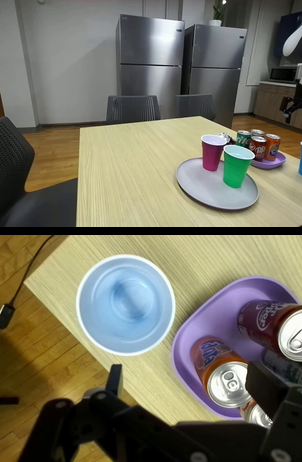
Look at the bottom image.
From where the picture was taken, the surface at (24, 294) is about 102 centimeters away.
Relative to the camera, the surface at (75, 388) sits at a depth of 116 centimeters.
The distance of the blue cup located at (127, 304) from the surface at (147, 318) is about 4 centimeters.
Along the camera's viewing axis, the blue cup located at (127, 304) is 33 centimeters out.
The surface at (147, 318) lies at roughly 31 centimeters from the camera.
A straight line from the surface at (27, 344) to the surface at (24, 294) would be 24 centimeters long.
